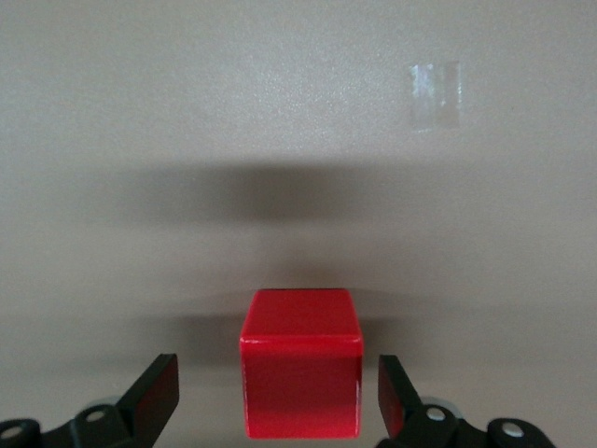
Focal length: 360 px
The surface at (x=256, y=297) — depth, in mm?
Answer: ~180 millimeters.
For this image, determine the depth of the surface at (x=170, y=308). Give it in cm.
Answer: ~19.0 centimeters.
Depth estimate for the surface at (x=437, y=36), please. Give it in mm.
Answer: ~159 millimeters.
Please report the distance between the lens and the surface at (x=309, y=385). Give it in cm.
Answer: ~14.6 centimeters.
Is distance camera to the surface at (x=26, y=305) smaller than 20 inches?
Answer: Yes.
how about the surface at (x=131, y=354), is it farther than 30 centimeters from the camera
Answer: No.
